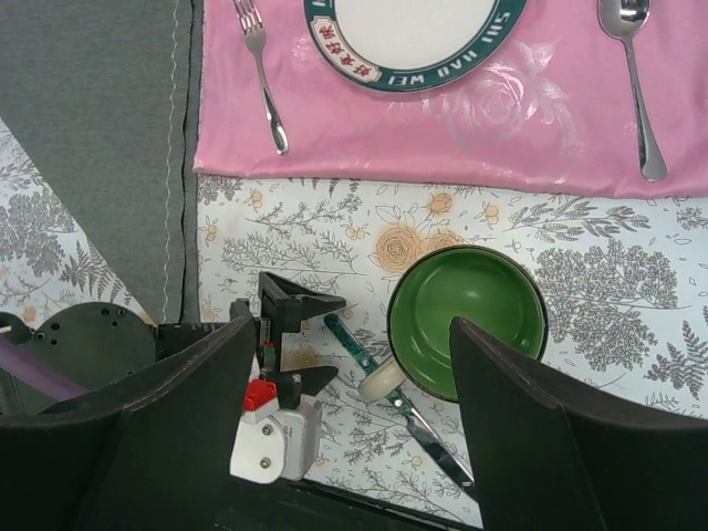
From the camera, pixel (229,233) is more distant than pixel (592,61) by 9.6 centimeters.
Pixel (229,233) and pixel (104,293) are 17.5 centimeters apart.
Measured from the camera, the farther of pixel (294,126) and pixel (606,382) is pixel (294,126).
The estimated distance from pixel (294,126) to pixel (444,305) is 22.3 centimeters.
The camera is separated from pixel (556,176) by 35.6 centimeters.
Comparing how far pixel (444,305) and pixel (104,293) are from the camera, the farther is pixel (104,293).
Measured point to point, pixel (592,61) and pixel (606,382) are 26.3 centimeters apart.
